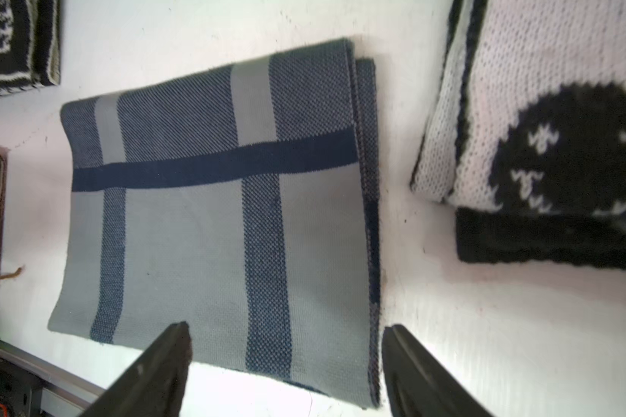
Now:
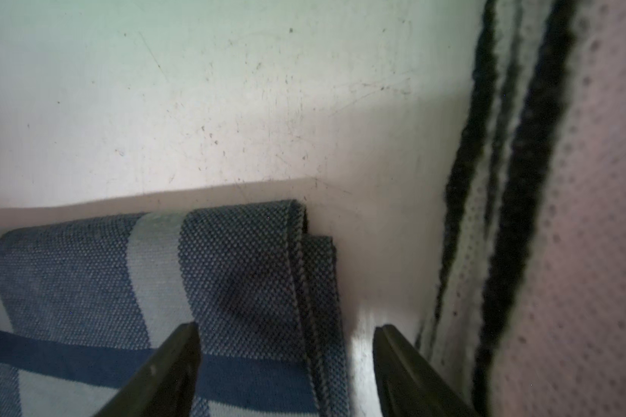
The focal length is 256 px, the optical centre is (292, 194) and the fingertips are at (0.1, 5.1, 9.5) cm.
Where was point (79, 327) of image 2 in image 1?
[183, 143]
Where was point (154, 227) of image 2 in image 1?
[249, 61]
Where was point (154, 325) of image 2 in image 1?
[243, 128]
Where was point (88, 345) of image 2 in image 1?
[188, 156]
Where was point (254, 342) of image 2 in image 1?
[317, 123]
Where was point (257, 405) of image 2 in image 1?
[315, 167]
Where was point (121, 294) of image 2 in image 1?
[222, 107]
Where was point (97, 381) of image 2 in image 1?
[191, 182]
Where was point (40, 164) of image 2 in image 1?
[150, 54]
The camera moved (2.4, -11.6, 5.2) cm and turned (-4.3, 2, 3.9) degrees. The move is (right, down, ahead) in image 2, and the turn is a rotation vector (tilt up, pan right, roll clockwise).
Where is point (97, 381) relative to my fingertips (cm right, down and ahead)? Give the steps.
In image 1: (191, 182)
Lens distortion: small
With the camera's turn undone = (191, 182) rotated by (4.3, -2, -3.9) degrees = (179, 170)
Disparity in y = 170 - 381 = -211 px
Pixels from centre = 170 - 194 = -24 px
Depth = (focal length · move down - pixels from centre · move ahead) / disparity = (256 · (-11.6) - (-24) · 5.2) / (-211) = (-2969.6 - (-124.8)) / (-211) = -2844.8 / (-211) = 13.5 cm
Right of the camera ≈ -10.3 cm
Down from the camera ≈ 9.2 cm
Offset = (right, down, depth) - fingertips = (-10.3, 9.2, 13.5) - (0.1, 5.1, 9.5) = (-10.4, 4.1, 4.0) cm
Between the fingers? no
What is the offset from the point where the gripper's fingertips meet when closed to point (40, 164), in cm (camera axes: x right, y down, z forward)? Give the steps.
In image 1: (150, 54)
Lens distortion: small, but non-square pixels can throw off triangulation
Depth by eye ≈ 18.1 cm
Right of the camera = (x - centre x) · depth / focal length = (40 - 292) · 18.1 / 256 = -17.8 cm
Down from the camera = (y - centre y) · depth / focal length = (164 - 194) · 18.1 / 256 = -2.1 cm
Offset = (right, down, depth) - fingertips = (-17.8, -2.1, 18.1) - (0.1, 5.1, 9.5) = (-17.9, -7.2, 8.6) cm
Between the fingers? no
